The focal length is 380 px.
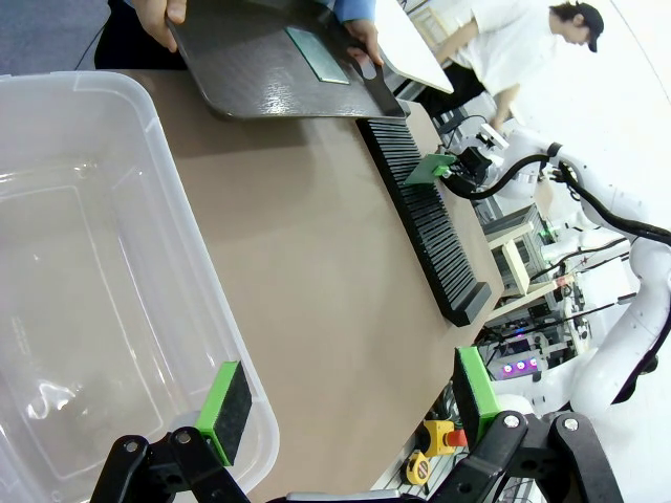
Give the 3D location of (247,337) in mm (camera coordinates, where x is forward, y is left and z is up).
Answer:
(385, 91, -85)

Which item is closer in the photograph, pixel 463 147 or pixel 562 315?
pixel 463 147

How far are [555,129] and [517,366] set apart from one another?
2155 mm

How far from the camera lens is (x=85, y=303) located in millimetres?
271

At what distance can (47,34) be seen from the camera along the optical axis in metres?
1.012

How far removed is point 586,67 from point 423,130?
2997mm

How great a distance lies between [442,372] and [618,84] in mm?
3511

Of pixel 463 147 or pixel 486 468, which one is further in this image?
pixel 463 147

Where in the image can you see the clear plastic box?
(95, 315)

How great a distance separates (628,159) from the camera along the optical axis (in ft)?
8.781

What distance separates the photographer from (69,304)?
260 millimetres

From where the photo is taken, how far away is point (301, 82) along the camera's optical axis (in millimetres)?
495

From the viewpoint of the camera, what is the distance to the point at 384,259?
62.2cm

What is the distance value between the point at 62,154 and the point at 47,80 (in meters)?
0.099

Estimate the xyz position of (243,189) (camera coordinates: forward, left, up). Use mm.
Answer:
(449, 111, 83)

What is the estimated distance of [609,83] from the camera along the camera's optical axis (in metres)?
2.556

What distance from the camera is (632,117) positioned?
2.538 meters
